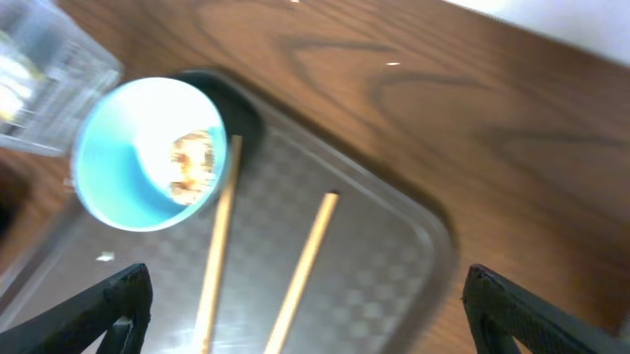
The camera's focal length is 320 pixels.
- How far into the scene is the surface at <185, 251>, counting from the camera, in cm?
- About 27.3 centimeters from the camera.
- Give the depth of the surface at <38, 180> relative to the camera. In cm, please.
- 30.2 centimeters or so.
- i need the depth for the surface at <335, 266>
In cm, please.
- Maybe 25.8 centimeters.
